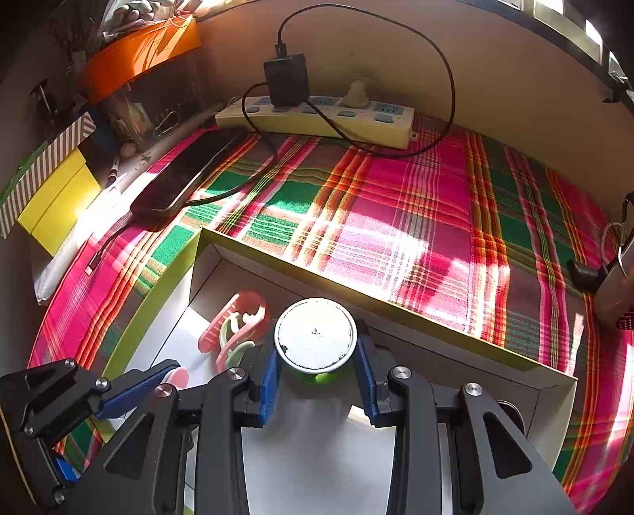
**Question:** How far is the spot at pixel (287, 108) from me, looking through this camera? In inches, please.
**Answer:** 9.8

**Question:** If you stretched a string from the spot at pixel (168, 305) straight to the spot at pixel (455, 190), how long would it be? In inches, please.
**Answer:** 9.5

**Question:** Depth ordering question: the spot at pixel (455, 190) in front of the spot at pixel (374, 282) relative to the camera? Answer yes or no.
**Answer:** No

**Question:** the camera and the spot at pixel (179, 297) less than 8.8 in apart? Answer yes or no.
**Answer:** Yes

